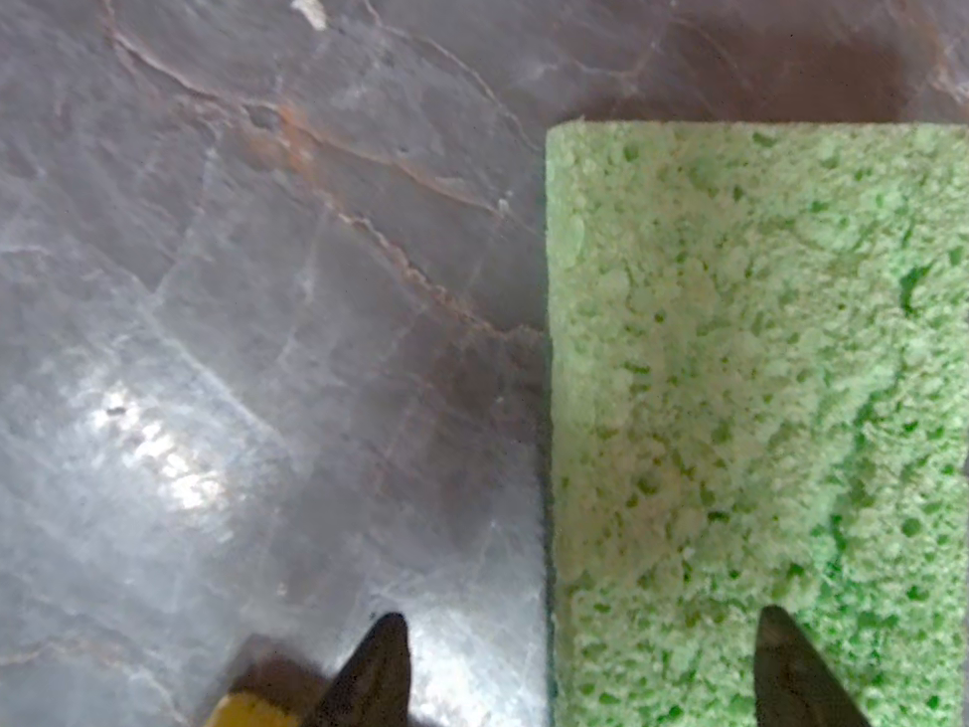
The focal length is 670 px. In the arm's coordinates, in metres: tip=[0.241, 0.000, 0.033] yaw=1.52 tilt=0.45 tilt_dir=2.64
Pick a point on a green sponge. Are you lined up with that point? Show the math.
Green sponge: pixel (760, 418)
Going straight down, the gripper lands at: (564, 617)
Error right in the picture ≈ 0.032 m
Error up in the picture ≈ 0.027 m
Picture right, in the arm's axes = (cos(yaw), sin(yaw)) = (cos(1.52), sin(1.52)) = (0.051, 0.999)
Picture up, in the arm's axes = (-sin(yaw), cos(yaw)) = (-0.999, 0.051)
Move = error right × picture right + error up × picture up = 0.032 × (0.051, 0.999) + 0.027 × (-0.999, 0.051) = (-0.025, 0.033) m
Target = tip + move = (0.241, 0.000) + (-0.025, 0.033) = (0.216, 0.033) m
Length of the move = √((-0.025)² + 0.033²) = 0.041 m
Lined up (within 0.02 m)? 0.041 ≥ 0.02, so no
